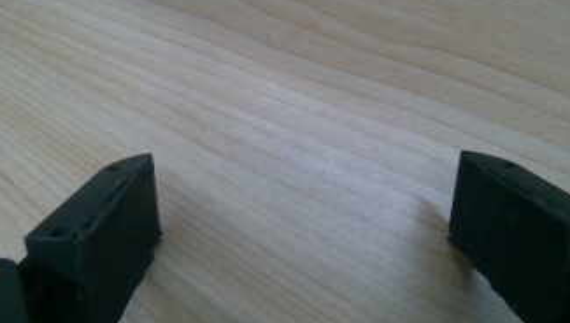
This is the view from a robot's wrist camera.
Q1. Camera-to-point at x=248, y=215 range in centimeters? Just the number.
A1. 10

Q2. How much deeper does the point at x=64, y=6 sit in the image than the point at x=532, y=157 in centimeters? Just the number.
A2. 2

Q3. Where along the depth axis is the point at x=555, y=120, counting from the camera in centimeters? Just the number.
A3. 12

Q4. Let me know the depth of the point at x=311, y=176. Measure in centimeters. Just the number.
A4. 11

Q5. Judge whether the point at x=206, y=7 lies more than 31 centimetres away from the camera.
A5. No.

